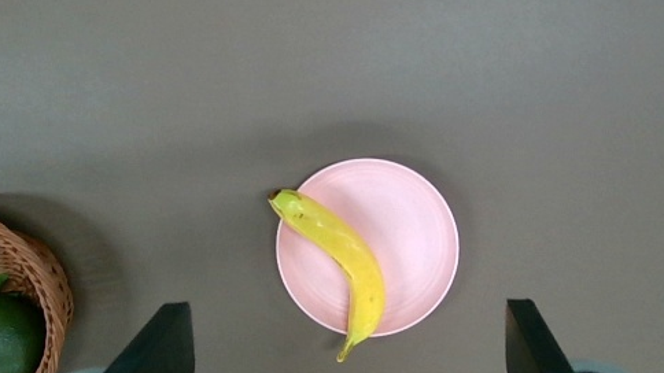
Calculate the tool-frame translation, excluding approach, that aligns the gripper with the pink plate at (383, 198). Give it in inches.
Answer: Right: 0.5 inches / down: 3.1 inches
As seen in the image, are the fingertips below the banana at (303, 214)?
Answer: Yes
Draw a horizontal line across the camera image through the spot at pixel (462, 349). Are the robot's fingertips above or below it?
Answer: Above
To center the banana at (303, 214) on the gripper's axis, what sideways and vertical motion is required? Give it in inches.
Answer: Left: 2.7 inches / down: 3.4 inches
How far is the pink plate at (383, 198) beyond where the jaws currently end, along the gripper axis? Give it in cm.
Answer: Approximately 41.9 centimeters
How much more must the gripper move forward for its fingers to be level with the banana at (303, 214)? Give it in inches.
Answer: Approximately 14.9 inches
